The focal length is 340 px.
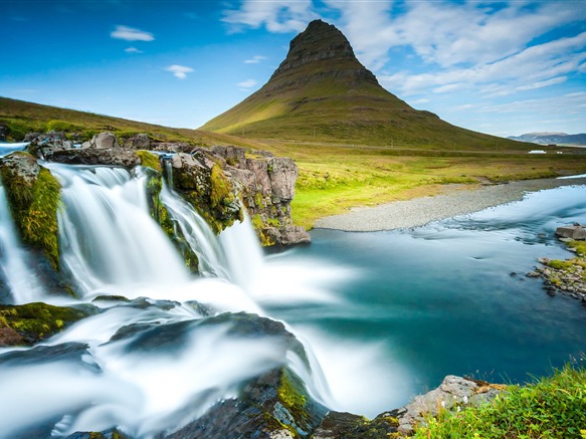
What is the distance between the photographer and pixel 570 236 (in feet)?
92.4

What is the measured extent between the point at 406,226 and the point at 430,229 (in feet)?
8.15

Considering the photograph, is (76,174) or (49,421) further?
(76,174)

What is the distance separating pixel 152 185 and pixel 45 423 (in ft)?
43.8

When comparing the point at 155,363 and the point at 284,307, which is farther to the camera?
the point at 284,307

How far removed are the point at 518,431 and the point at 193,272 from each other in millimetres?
15505

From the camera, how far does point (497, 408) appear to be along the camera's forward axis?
480 cm

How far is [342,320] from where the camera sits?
16.5 metres

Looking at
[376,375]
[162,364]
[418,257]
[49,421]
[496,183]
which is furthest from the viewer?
[496,183]

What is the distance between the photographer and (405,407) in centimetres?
640

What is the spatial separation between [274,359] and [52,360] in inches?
205

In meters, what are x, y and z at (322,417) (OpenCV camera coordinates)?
(0.62, 4.14, 7.04)

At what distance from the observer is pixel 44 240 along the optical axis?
12330 mm

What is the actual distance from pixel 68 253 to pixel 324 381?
10.5m

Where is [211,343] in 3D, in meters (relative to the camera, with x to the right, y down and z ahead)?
(-2.28, 3.50, 9.68)

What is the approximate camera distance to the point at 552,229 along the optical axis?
3291 cm

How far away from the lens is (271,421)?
5.86 m

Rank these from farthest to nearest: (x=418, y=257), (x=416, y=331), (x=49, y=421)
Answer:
(x=418, y=257) > (x=416, y=331) > (x=49, y=421)

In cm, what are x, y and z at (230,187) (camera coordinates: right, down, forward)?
(-436, -228, 2416)

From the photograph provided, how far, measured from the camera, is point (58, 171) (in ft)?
52.4

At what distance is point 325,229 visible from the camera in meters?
35.7

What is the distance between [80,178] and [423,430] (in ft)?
56.4

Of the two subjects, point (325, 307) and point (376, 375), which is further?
point (325, 307)
